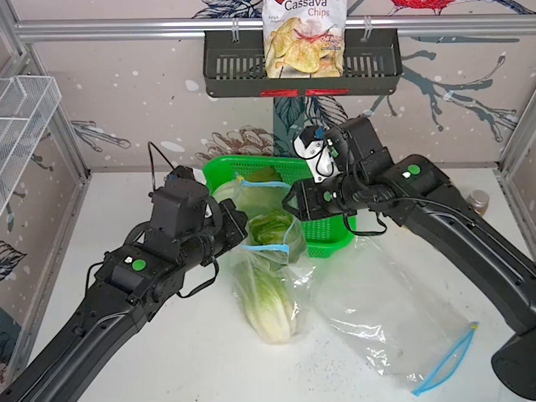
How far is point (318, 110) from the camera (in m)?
1.171
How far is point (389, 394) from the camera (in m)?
0.846
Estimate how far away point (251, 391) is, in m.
0.855
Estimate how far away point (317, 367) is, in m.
0.881
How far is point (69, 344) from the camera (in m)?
0.453
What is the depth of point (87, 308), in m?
0.483
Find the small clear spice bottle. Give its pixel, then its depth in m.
(479, 201), 1.016 m
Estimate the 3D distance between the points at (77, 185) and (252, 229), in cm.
71.1
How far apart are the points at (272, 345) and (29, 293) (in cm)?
58.8
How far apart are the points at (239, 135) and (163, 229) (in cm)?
70.1
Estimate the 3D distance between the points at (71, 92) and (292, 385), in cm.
84.5
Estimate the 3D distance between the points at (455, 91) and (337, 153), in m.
0.681
